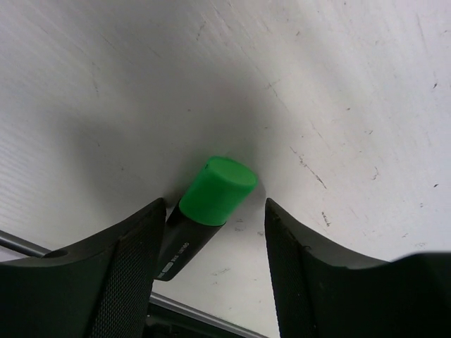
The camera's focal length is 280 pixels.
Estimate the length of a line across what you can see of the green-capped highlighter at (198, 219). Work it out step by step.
Physical size ≈ 2.5 cm
Edge pixels: (178, 203), (214, 233)
Size in pixels = √((214 - 178)² + (233 - 203)²) = 47 px
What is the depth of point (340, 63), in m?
0.104
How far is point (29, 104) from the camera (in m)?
0.106
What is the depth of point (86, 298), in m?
0.065
